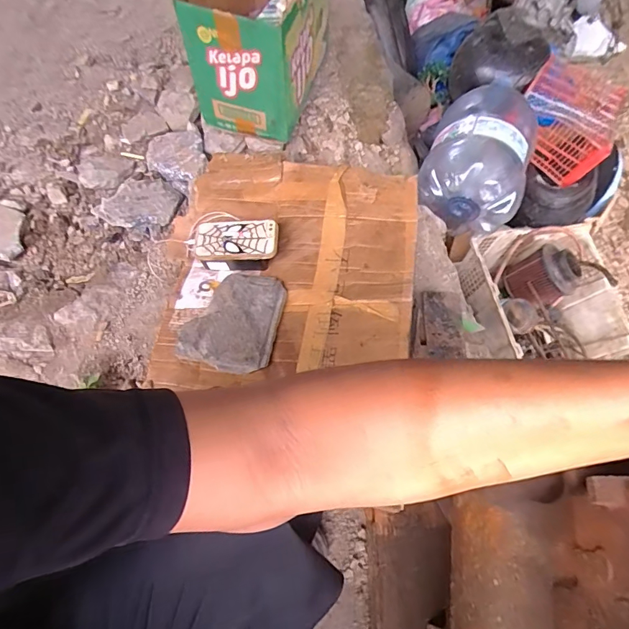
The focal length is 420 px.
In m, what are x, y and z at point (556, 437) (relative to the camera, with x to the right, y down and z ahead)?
(0.135, 0.069, 0.235)

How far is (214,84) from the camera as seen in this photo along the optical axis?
0.837 meters

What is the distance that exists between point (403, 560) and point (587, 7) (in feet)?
6.427

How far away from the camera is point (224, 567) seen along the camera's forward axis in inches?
11.83

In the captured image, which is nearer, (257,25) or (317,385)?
(317,385)

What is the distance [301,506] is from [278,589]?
0.112 metres

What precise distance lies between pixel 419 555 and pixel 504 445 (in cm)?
48.2

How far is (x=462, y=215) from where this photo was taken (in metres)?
1.013

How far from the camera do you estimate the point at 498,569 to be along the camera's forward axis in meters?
0.445

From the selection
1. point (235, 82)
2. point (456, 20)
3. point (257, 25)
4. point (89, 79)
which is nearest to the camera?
point (257, 25)

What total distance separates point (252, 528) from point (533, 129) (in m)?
1.116

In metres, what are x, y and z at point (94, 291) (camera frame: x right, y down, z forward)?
(-0.409, -0.043, 0.782)

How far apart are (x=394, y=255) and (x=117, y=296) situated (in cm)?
53.0

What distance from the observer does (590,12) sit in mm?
1557

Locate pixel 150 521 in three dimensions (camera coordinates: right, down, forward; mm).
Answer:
(-80, 102, 206)

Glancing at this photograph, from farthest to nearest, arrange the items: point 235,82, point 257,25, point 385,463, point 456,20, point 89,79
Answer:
point 456,20 → point 89,79 → point 235,82 → point 257,25 → point 385,463

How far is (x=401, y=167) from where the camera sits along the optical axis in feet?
3.677

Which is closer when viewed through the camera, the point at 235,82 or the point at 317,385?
the point at 317,385

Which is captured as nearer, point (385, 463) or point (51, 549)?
point (51, 549)

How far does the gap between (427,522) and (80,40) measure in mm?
1276

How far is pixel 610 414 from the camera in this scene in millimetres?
229

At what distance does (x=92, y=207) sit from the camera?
2.808 ft

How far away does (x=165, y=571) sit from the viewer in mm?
294
